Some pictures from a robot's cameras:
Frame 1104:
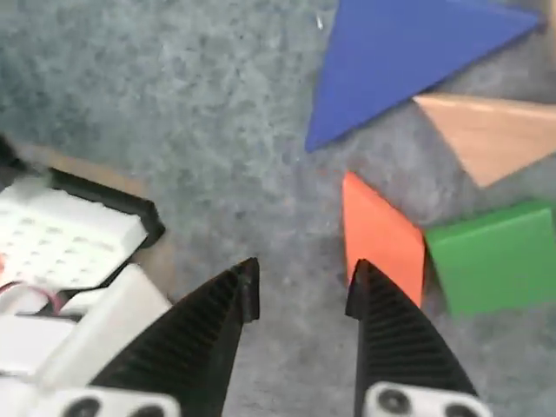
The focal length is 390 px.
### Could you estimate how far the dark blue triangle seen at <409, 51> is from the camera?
3.8 inches

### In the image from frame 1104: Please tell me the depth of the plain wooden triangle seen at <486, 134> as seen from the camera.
4.1 inches

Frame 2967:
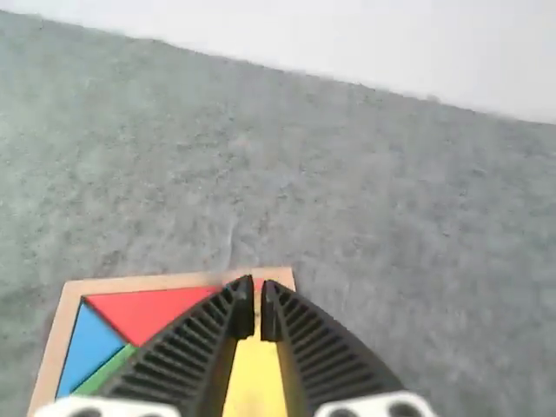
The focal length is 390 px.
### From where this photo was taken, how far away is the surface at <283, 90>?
14.1 inches

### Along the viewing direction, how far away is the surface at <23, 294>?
8.3 inches

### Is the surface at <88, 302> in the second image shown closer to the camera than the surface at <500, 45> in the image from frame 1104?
No

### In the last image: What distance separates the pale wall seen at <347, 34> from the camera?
13.8 inches

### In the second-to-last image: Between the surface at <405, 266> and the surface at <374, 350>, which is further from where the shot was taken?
The surface at <405, 266>

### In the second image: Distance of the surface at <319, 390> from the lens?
3.2 inches

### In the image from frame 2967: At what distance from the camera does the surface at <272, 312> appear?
4.5 inches

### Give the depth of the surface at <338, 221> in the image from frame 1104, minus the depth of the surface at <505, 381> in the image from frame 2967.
-2.2 inches

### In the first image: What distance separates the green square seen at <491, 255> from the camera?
4.8 inches

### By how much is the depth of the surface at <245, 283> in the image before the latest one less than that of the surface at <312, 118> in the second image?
8.6 inches

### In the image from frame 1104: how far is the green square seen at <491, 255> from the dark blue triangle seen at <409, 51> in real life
2.7 inches

